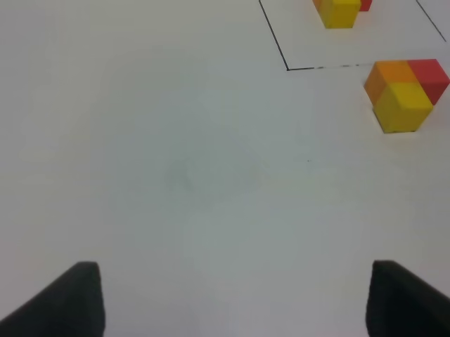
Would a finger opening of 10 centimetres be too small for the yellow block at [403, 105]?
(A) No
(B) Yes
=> (A)
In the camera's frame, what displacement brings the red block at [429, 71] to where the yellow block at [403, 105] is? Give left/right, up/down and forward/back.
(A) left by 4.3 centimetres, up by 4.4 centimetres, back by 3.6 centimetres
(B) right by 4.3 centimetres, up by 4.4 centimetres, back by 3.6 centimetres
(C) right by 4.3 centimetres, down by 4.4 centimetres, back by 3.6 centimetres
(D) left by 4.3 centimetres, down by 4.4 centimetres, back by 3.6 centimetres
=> (D)
